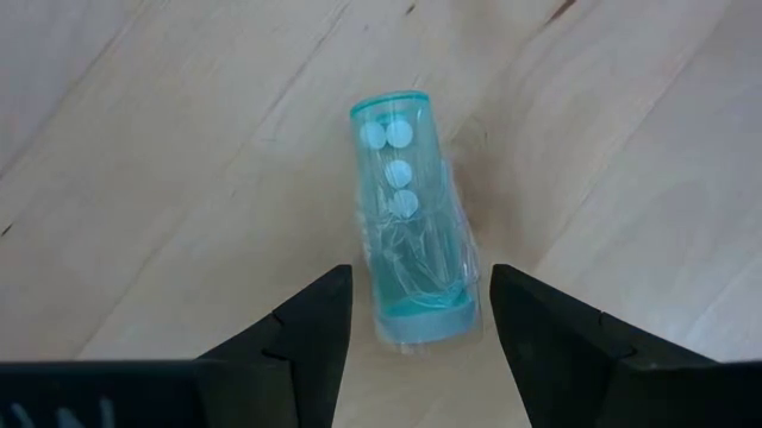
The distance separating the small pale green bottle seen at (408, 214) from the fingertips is 0.8 inches.
